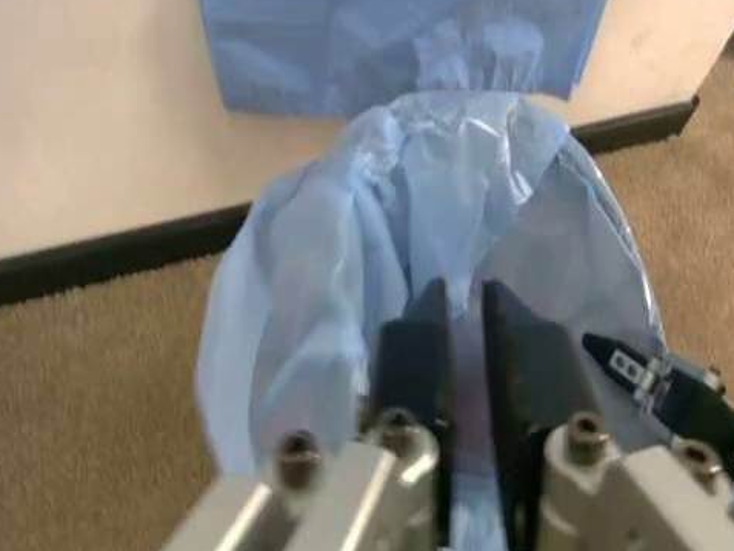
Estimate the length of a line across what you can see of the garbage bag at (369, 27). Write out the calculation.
True span ≈ 33.6 cm
Edges: (206, 27), (596, 27)
Span in the image = 596 − 206 = 390 px
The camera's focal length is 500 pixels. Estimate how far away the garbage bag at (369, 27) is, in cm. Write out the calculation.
Depth = focal length × true span ÷ span in the image = 500 × 33.6 ÷ 390 = 43.1 cm
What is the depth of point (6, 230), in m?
0.445
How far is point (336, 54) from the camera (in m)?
0.406
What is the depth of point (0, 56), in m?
0.346
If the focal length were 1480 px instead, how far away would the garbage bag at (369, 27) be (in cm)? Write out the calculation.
Depth = focal length × true span ÷ span in the image = 1480 × 33.6 ÷ 390 = 127.5 cm
